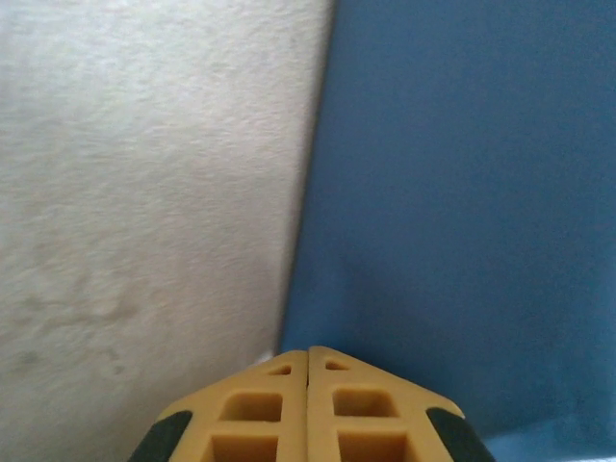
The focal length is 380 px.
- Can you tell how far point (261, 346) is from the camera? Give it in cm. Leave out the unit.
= 10.0
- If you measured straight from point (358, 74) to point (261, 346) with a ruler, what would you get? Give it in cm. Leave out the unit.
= 7.3
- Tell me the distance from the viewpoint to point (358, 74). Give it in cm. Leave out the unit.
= 8.8
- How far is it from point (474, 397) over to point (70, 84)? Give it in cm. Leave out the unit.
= 9.2
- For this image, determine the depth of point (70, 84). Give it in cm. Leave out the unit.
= 5.4
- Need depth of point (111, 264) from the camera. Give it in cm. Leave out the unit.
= 6.4
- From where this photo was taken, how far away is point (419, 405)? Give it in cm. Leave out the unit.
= 6.4
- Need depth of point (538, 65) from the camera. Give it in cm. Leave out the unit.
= 6.9
